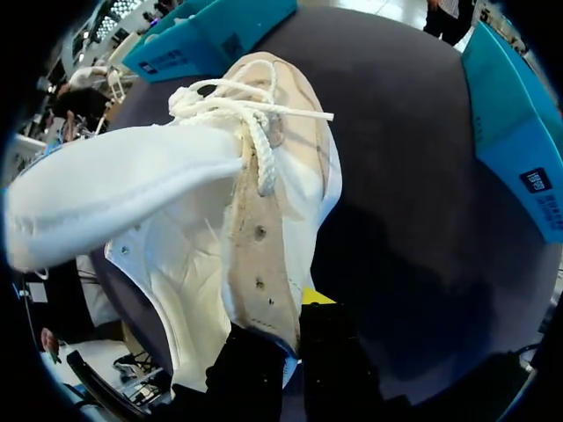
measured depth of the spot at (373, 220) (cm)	18.5
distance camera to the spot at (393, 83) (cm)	18.6
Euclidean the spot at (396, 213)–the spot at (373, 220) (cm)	2.8
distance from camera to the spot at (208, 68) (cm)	22.8
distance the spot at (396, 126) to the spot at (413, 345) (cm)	28.5
